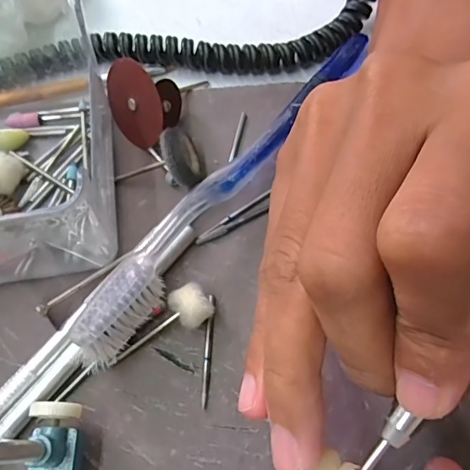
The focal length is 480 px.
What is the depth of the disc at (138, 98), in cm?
20.8
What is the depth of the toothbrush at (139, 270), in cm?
19.7
